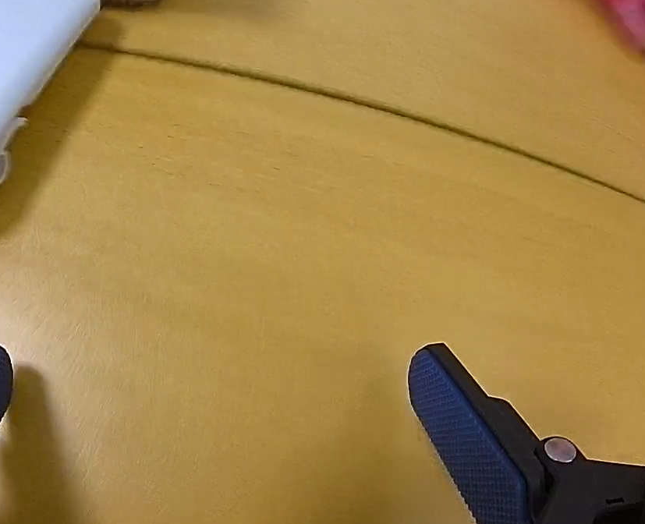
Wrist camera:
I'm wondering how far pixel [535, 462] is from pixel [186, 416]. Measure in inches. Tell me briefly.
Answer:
My estimate is 3.3in.
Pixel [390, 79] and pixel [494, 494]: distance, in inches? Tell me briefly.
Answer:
That's roughly 6.0in.
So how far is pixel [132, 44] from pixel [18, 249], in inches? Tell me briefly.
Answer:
~3.8in
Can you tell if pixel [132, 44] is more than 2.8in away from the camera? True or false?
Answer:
true
